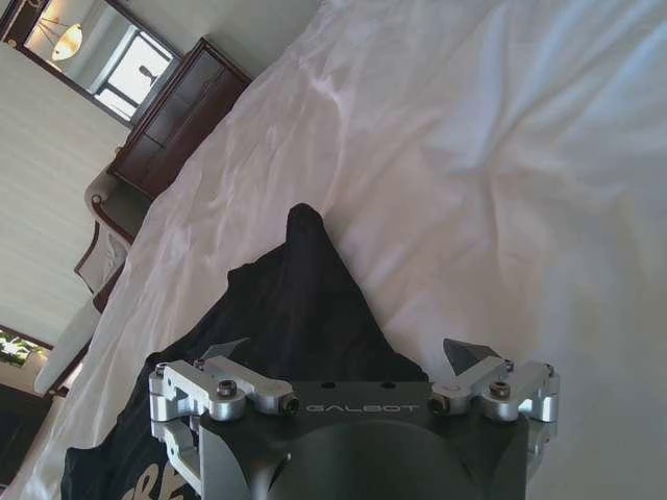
Question: What distance is the spot at pixel column 105, row 199 from the camera at, in centimeters? Answer in JSON.
Answer: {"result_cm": 270.1}

Question: What distance is the spot at pixel column 272, row 390 from the camera at, in centimeters? Answer in JSON.
Answer: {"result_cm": 12.1}

Question: What distance is the spot at pixel column 45, row 279 from the camera at, in centimeters? Answer in JSON.
Answer: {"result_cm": 357.5}

Question: What distance is the spot at pixel column 96, row 411 from the camera at, in centimeters? Answer in JSON.
Answer: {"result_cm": 63.4}

Question: What distance is the spot at pixel column 440, row 264 from the camera at, in centimeters? Answer in JSON.
Answer: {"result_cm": 26.6}

